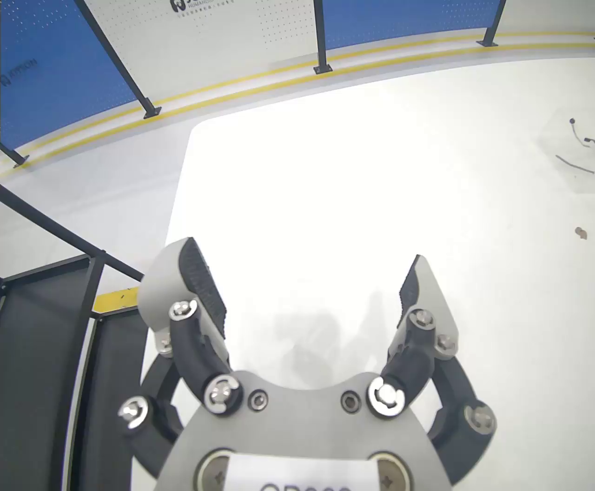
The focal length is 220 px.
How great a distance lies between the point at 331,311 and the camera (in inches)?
6.92

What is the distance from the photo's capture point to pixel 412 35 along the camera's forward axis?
1.623m

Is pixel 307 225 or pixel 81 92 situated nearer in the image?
pixel 307 225

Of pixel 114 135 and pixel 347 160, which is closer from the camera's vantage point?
pixel 347 160

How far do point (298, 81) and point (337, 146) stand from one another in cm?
157.1

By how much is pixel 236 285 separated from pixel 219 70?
5.861 ft

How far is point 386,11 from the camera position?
144.8cm

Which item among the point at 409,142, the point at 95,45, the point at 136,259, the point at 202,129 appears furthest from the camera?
the point at 95,45

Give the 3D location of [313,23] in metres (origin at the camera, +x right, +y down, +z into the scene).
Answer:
(0.062, -1.431, 1.347)

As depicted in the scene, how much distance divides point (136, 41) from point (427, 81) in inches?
66.91

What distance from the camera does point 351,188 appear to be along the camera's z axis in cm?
24.3

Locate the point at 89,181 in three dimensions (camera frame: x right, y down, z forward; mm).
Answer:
(-1201, -359, 1180)

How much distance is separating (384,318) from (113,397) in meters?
0.581

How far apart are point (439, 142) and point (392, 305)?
0.221 meters

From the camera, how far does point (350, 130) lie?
0.295 metres

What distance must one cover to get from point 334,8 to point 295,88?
57.9 centimetres

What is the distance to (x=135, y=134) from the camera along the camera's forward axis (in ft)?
4.482

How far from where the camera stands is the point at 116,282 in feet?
2.919

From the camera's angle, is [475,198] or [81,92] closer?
[475,198]

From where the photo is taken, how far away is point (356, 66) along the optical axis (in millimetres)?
1553

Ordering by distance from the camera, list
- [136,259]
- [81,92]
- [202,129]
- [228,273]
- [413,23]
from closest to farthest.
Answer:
[228,273] → [202,129] → [136,259] → [81,92] → [413,23]

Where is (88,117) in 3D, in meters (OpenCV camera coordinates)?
(-1.482, -0.879, 1.418)

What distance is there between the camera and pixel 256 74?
1.497 metres
